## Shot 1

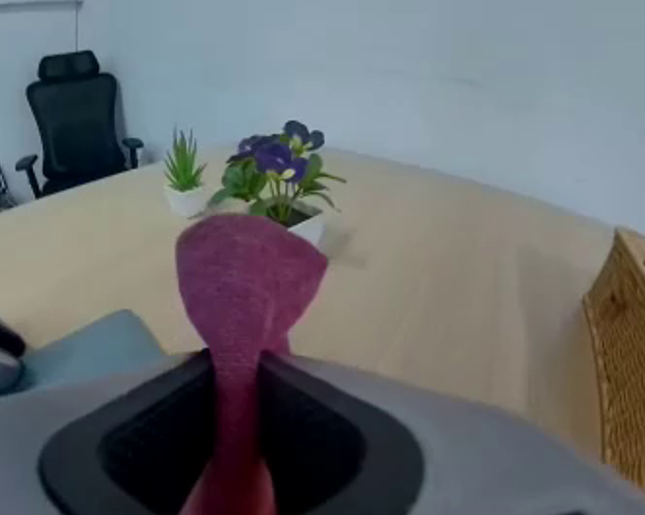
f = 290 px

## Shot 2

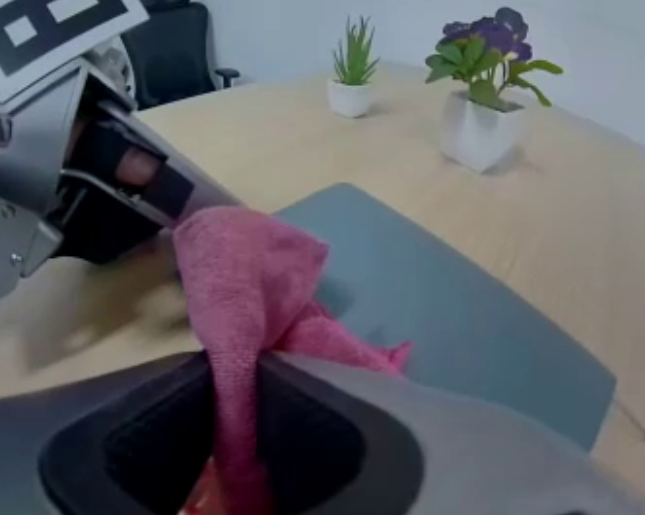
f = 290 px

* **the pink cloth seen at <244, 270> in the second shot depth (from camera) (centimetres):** 10.8
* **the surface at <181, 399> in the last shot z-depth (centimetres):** 7.4
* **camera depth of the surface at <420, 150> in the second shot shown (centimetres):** 33.4
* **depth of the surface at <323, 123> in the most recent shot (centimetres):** 37.8
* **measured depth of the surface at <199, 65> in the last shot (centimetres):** 140.3
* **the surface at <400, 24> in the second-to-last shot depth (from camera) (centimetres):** 63.1
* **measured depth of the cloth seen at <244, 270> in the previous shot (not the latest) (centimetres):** 10.9
